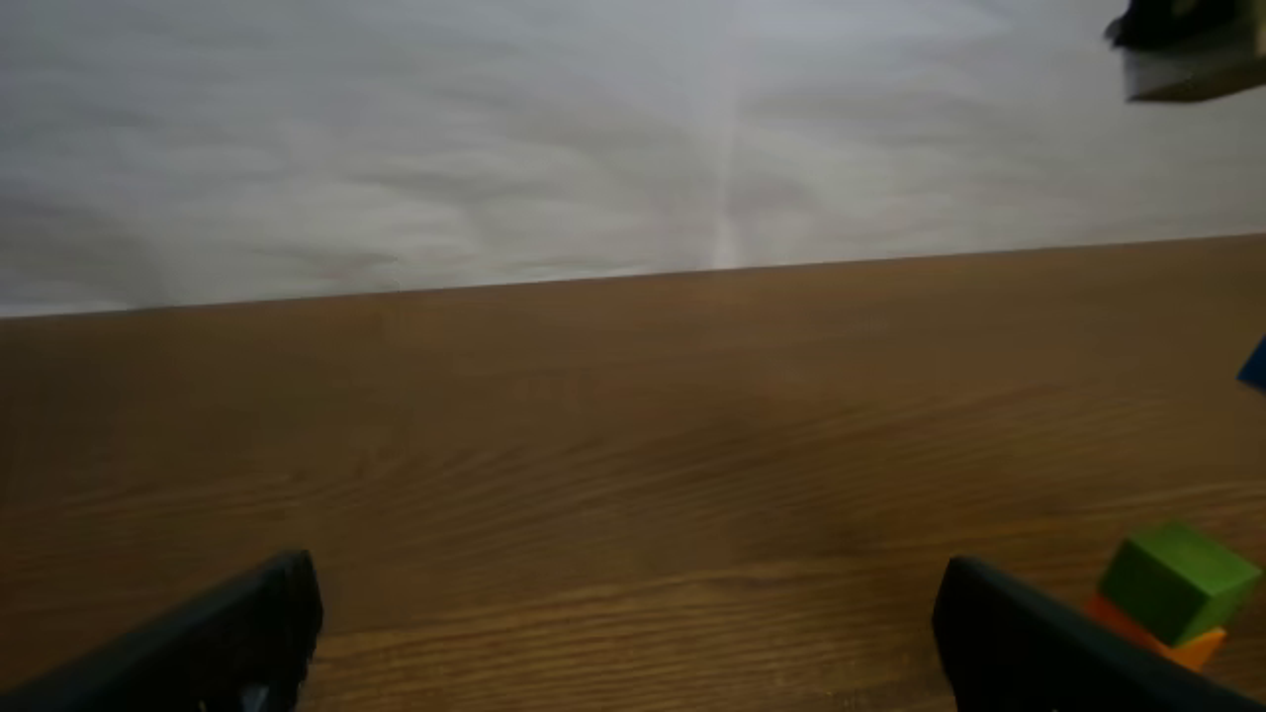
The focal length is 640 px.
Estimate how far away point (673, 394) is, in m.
0.471
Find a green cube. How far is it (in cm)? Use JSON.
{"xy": [1179, 580], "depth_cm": 20.8}
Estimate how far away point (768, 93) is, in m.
0.600
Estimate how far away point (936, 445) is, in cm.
42.1
